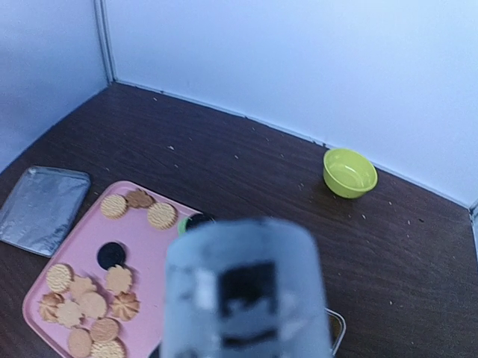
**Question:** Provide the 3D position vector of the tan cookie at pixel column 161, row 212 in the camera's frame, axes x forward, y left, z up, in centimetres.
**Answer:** (39.5, 13.2, -5.8)

